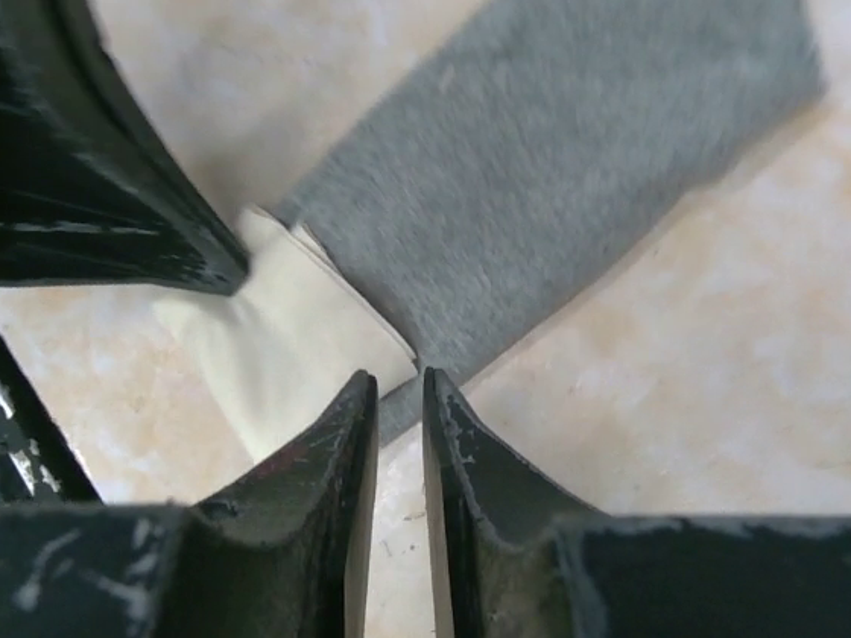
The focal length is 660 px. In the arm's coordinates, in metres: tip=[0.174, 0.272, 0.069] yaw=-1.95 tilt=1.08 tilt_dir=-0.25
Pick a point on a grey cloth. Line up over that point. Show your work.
Grey cloth: at (590, 102)
Where the gripper would land: (447, 396)
Gap right in the image ≈ 0.048 m
Gap up in the image ≈ 0.093 m
Image right, in the arm's axes = (cos(yaw), sin(yaw)) = (cos(-1.95), sin(-1.95)) = (-0.370, -0.929)
Image up, in the arm's axes = (-sin(yaw), cos(yaw)) = (0.929, -0.370)
Move = gap right × image right + gap up × image up = 0.048 × (-0.370, -0.929) + 0.093 × (0.929, -0.370) = (0.069, -0.079) m
Goal = tip + move = (0.174, 0.272) + (0.069, -0.079) = (0.243, 0.193) m
Distance to move = √(0.069² + (-0.079)²) = 0.105 m
Lined up already (within 0.02 m)? 0.105 ≥ 0.02, so no
